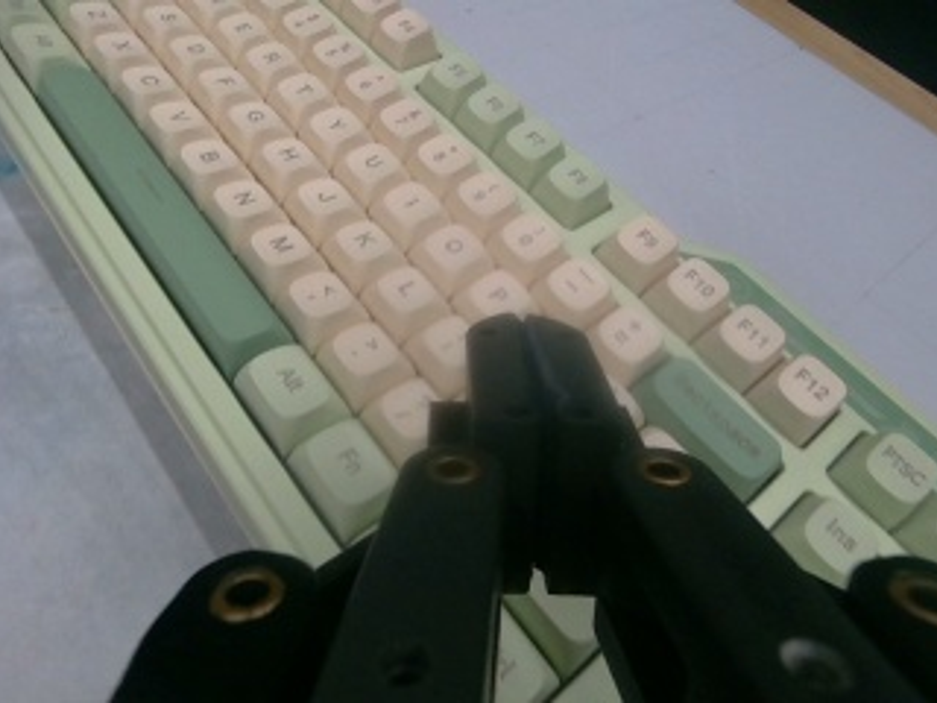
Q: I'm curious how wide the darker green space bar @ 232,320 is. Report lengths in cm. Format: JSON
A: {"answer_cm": 1.7}
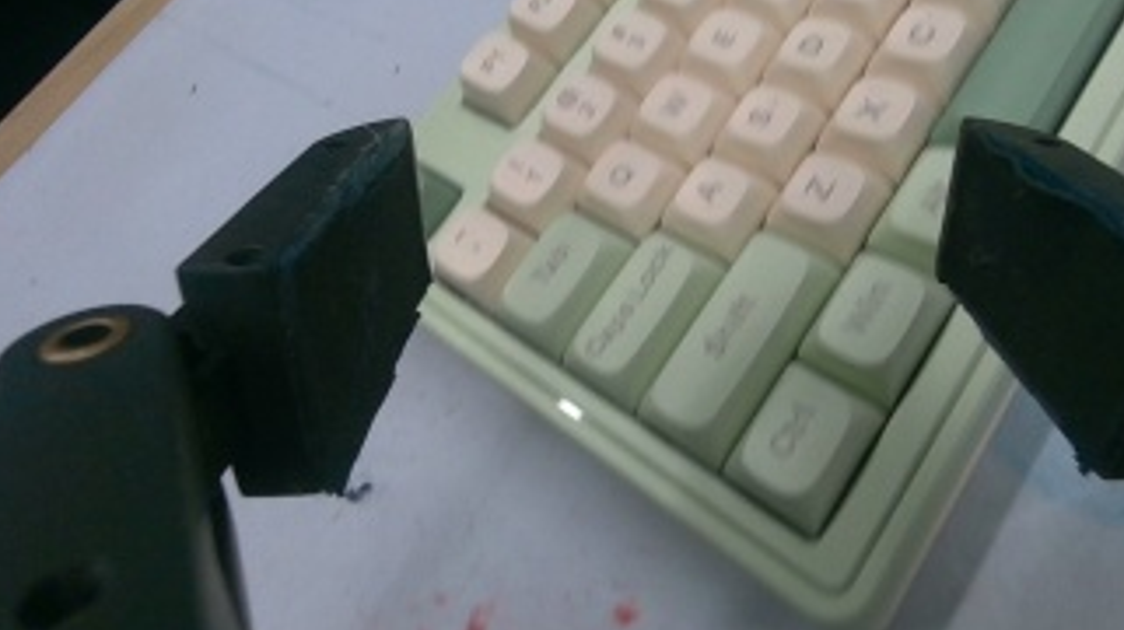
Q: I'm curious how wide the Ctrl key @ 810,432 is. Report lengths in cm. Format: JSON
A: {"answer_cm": 1.7}
